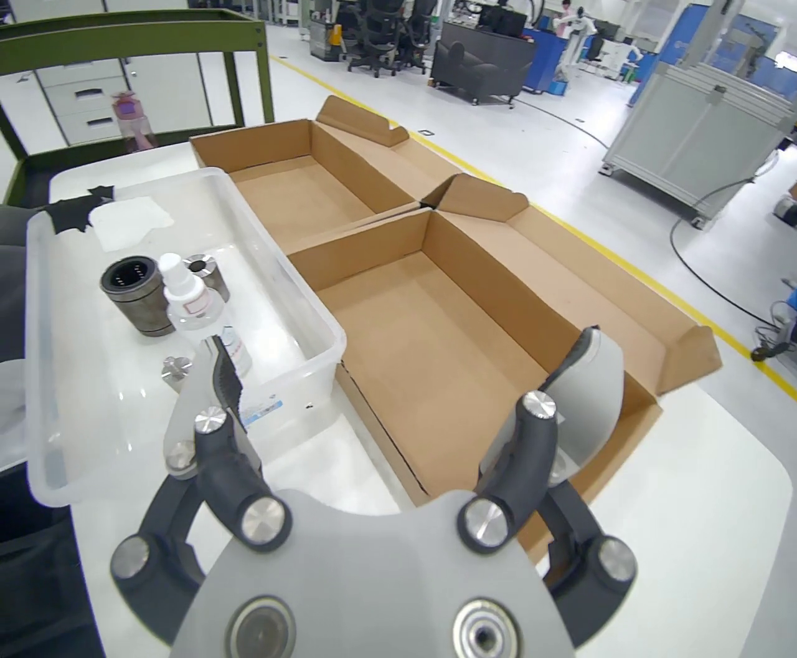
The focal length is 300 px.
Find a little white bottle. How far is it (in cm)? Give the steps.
Location: (197, 314)
Edges: (184, 335), (220, 297)
Apparent size = √((220 - 184)² + (335 - 297)²) = 52 px
Real size ≈ 4.0 cm
Depth = focal length · real size / apparent size = 300 · 4.0 / 52 = 23.1 cm
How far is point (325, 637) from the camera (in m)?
0.043
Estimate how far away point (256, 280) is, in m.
0.377
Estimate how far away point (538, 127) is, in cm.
314.6
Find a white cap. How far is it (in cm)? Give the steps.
Location: (183, 288)
Edges: (164, 291), (188, 269)
Apparent size = √((188 - 164)² + (291 - 269)²) = 33 px
Real size ≈ 2.3 cm
Depth = focal length · real size / apparent size = 300 · 2.3 / 33 = 20.9 cm
